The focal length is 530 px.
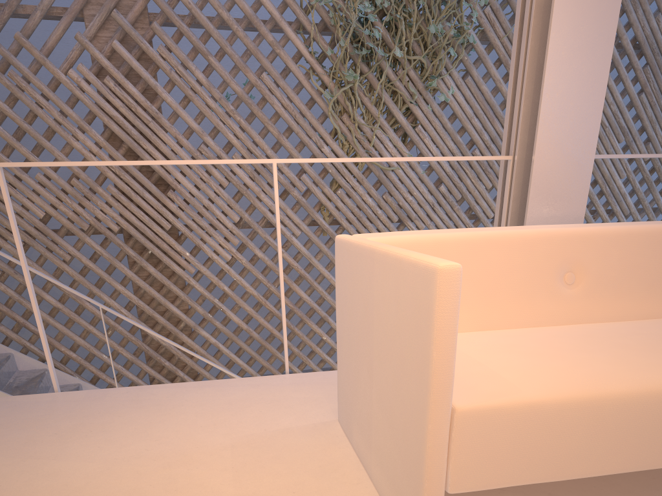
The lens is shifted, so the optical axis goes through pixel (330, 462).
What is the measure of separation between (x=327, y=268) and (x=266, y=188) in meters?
0.49

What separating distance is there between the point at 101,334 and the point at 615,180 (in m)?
2.88

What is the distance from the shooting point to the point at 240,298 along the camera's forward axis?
263 cm

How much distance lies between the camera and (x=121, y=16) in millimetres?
2059

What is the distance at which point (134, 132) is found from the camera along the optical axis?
222 cm

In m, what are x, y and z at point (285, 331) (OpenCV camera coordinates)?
(-0.11, -0.33, 1.34)

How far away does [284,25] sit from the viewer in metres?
2.22

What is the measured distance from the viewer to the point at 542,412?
59cm

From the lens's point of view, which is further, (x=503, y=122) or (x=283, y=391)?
(x=503, y=122)

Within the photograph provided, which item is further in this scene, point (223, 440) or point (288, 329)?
point (288, 329)

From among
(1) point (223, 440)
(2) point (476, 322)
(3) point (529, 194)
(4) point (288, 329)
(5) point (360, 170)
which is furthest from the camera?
(4) point (288, 329)

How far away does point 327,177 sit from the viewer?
3.81 m

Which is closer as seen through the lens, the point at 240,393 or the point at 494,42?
the point at 240,393

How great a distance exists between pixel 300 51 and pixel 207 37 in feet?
1.29

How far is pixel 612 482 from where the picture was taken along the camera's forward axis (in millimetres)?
826

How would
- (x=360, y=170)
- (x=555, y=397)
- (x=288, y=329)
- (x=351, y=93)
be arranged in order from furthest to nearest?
(x=288, y=329) → (x=360, y=170) → (x=351, y=93) → (x=555, y=397)

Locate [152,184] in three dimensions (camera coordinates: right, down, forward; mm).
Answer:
(-777, -1212, 2322)

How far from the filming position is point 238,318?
2669mm

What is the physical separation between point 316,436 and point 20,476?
51 centimetres

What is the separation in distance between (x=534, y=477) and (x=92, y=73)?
8.04ft

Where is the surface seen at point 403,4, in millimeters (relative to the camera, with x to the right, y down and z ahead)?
(309, -1957, 2277)

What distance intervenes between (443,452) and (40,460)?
2.40 feet

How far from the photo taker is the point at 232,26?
2.17 m
